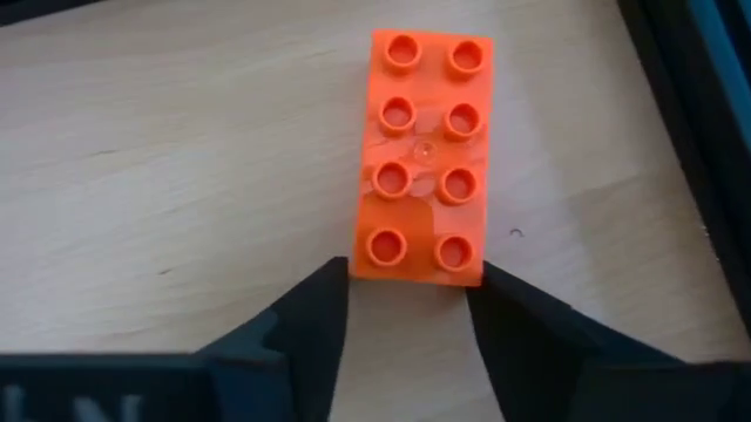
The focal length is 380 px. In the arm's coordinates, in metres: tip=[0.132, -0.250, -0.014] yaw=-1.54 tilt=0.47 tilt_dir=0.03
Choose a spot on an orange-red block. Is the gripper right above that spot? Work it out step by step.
Orange-red block: at (424, 155)
Spot straight below the gripper: (410, 272)
Error right in the image: about 0.002 m
Error up in the image: about 0.028 m
Image right, in the arm's axes = (cos(yaw), sin(yaw)) = (cos(-1.54), sin(-1.54)) = (0.031, -1.000)
Image up, in the arm's axes = (-sin(yaw), cos(yaw)) = (1.000, 0.031)
Move = error right * image right + error up * image up = 0.002 * (0.031, -1.000) + 0.028 * (1.000, 0.031) = (0.028, -0.001) m
Goal = tip + move = (0.132, -0.250) + (0.028, -0.001) = (0.160, -0.251) m
Length of the move = sqrt(0.028^2 + (-0.001)^2) = 0.028 m
Lined up (within 0.02 m)? 0.028 >= 0.02, so no
